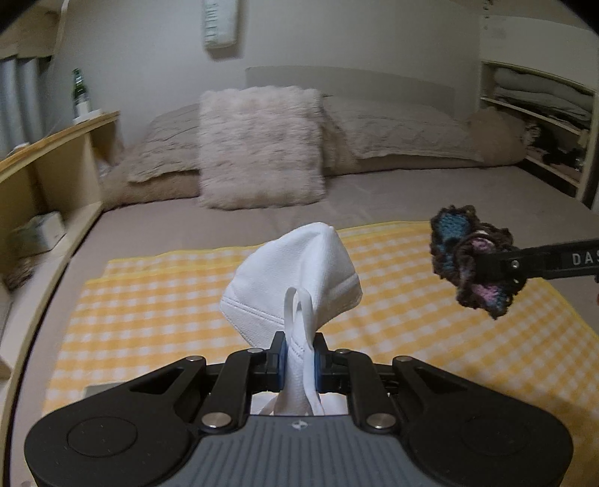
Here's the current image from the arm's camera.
> When you look at this photo, can you tell me which of the two, point (328,102) or point (402,341), is positioned farther away from the camera that took it?
Point (328,102).
> Tell me the distance between point (502,102) and point (293,401). Give it in cm.
188.5 centimetres.
> Distance between point (402,341) and point (328,102) please
Give it in cm.
102.5 centimetres.
> Okay, point (293,401) versus point (502,102): which one's closer to the camera?
Point (293,401).
> Find the difference in distance from the camera, point (343,80) versus point (152,401). Give it in cm.
98.2 centimetres.
> Please give distance of point (505,130) from point (152,401). Give it in cm.
173.5 centimetres.
